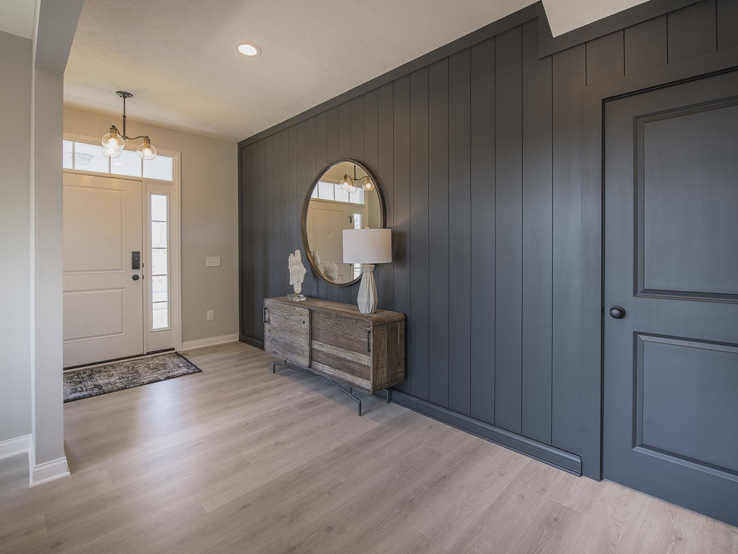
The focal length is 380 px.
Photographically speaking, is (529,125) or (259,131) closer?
(529,125)

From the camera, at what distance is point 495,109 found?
7.52ft

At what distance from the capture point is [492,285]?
233cm

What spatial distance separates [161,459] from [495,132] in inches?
107

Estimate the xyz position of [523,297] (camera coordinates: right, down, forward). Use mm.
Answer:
(905, 117, 2186)

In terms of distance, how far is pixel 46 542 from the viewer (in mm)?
1566

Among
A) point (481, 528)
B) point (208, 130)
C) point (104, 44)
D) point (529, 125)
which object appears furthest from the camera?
point (208, 130)

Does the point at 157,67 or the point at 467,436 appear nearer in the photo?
the point at 467,436

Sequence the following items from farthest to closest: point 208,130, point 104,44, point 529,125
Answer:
point 208,130 > point 104,44 > point 529,125

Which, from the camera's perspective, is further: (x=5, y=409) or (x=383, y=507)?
(x=5, y=409)

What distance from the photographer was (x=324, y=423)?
2603 mm

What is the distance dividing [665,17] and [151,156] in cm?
406

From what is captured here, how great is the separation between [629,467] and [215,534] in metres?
1.95

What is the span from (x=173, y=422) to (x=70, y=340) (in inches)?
80.7

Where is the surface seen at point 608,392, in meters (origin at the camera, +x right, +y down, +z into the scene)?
(1.21, 0.58, 1.89)

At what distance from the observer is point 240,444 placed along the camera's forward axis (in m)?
2.32

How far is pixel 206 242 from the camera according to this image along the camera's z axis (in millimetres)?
4722

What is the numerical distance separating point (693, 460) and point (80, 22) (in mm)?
4085

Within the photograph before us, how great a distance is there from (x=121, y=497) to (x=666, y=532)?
96.0 inches

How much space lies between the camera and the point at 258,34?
244 cm

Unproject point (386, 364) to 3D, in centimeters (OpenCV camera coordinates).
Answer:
(13, 63, 271)

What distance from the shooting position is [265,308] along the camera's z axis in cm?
373

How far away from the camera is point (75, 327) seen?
387 cm
